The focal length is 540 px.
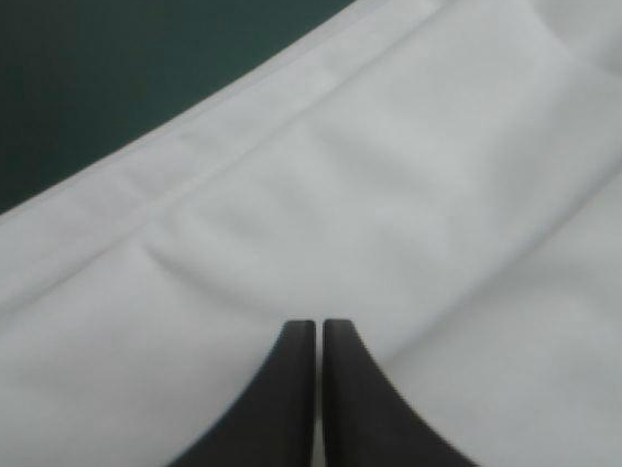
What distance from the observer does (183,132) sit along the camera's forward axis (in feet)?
0.496

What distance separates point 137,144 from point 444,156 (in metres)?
0.087

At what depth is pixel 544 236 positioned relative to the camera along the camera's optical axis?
16.0cm

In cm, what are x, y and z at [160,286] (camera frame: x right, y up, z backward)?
(-4.1, -1.4, -14.8)

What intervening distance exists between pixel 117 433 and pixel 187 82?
0.315 feet

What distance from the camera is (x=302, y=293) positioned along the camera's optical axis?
0.152 metres

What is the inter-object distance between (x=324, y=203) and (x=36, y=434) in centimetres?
9.6

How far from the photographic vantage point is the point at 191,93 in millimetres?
151

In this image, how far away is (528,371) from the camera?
0.513 ft

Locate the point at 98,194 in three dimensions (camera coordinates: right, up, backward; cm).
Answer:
(-5.7, 1.1, -14.8)

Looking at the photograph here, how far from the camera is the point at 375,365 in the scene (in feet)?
0.314

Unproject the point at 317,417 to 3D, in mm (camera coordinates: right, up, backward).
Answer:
(1, -39, -117)

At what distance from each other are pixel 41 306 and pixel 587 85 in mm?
169

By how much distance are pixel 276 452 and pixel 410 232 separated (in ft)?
0.311

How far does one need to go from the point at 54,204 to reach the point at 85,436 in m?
0.061

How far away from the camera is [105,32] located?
0.149 m

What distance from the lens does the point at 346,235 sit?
15.3cm

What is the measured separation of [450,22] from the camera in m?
0.161
